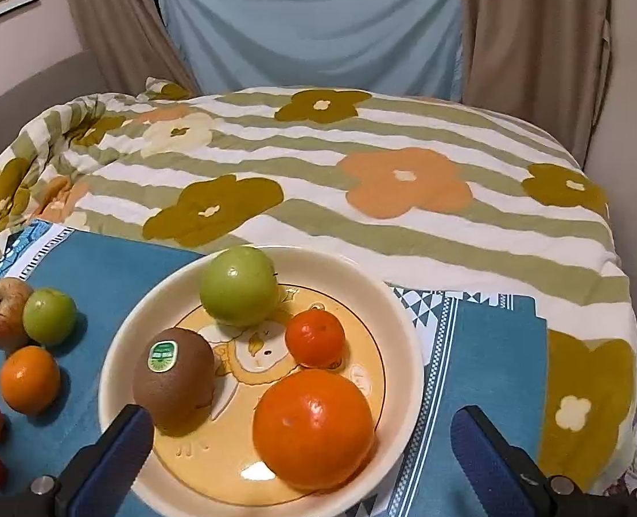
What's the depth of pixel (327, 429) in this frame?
About 141 millimetres from the camera.
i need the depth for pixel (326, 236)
614 millimetres from the camera.
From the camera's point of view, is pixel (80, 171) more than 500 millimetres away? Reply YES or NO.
YES
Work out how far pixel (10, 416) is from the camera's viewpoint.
Its depth is about 196 millimetres.
